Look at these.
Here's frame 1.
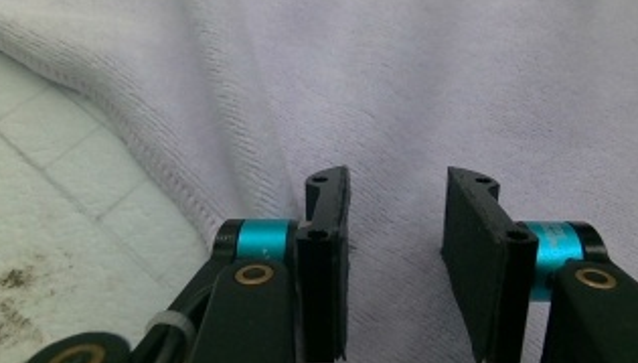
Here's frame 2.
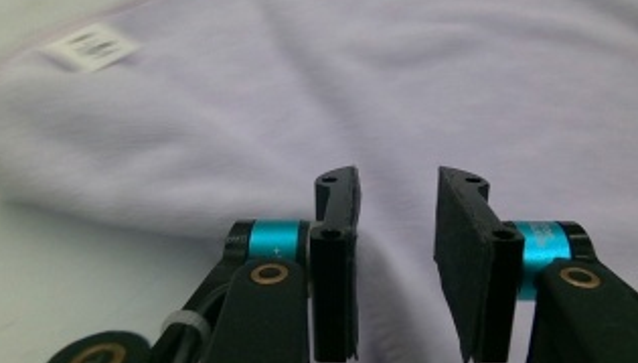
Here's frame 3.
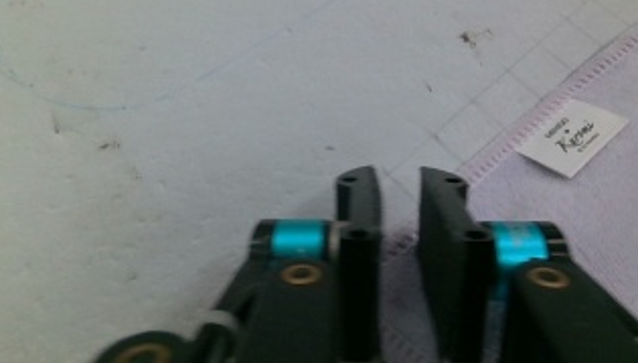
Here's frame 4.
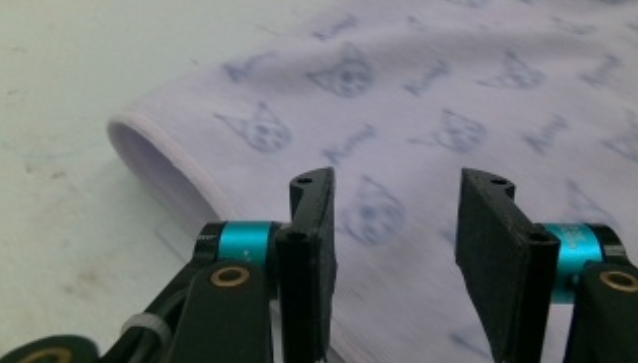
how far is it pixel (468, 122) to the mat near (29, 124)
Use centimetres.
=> 20.0 cm
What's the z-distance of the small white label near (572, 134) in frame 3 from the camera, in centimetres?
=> 12.9 cm
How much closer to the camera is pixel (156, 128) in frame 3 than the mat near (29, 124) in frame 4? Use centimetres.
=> 9.1 cm
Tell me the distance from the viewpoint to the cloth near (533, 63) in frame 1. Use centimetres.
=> 14.3 cm
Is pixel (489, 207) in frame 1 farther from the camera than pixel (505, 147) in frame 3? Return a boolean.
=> false
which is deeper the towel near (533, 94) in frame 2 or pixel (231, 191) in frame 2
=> the towel near (533, 94) in frame 2
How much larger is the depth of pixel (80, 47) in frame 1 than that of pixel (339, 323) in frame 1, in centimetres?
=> 6.3 cm
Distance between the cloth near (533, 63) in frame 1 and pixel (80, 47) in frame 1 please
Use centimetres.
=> 14.4 cm
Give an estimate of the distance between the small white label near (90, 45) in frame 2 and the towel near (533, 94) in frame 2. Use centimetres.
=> 18.8 cm
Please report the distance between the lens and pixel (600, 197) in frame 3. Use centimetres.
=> 12.1 cm
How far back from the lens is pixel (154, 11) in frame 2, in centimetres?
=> 20.4 cm
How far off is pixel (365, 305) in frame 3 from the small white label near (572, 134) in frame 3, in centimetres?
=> 9.5 cm
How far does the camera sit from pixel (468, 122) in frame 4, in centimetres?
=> 19.4 cm
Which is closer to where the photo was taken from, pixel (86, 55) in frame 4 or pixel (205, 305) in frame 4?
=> pixel (205, 305) in frame 4
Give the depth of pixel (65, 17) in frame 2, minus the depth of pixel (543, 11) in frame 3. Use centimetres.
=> 4.7 cm
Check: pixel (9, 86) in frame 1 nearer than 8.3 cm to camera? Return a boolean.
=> false
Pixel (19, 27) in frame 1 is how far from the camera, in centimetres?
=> 14.4 cm
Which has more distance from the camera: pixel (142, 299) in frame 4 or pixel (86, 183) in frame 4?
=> pixel (86, 183) in frame 4
